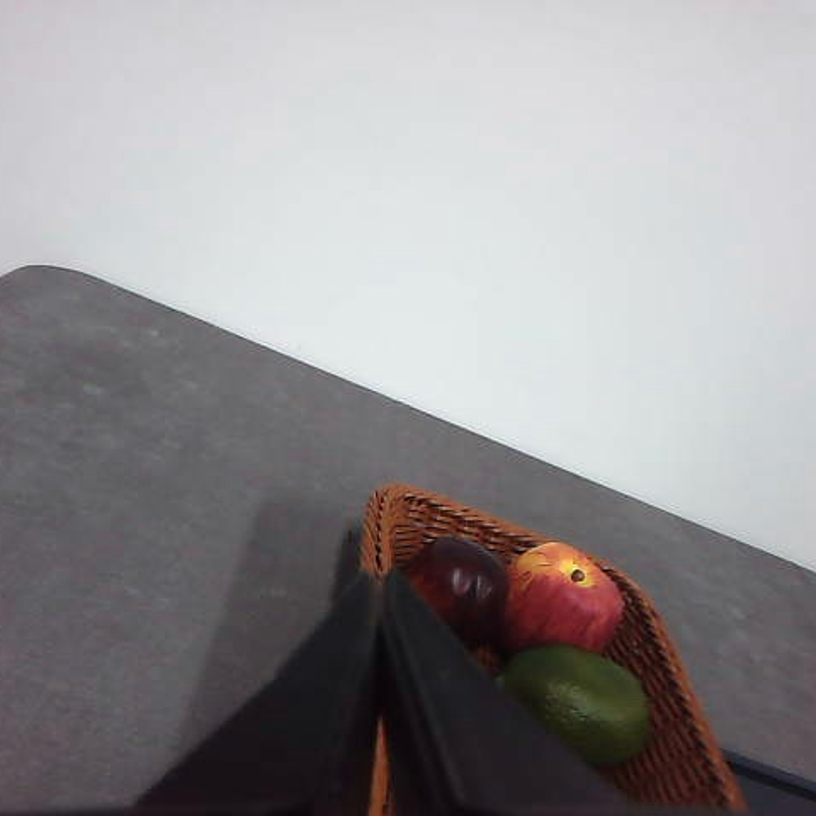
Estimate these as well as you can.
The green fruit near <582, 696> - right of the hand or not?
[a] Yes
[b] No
[a] Yes
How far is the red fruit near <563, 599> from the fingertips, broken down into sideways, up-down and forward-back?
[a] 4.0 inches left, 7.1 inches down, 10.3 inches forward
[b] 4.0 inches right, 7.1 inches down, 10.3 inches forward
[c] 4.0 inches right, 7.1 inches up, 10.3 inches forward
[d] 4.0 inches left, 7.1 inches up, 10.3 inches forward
[b] 4.0 inches right, 7.1 inches down, 10.3 inches forward
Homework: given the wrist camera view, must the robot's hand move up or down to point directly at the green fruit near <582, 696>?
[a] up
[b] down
[b] down
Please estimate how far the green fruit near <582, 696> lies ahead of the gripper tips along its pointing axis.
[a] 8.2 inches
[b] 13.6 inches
[a] 8.2 inches
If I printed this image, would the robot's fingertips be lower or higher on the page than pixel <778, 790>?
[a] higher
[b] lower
[a] higher
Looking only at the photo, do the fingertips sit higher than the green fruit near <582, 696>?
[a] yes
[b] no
[a] yes
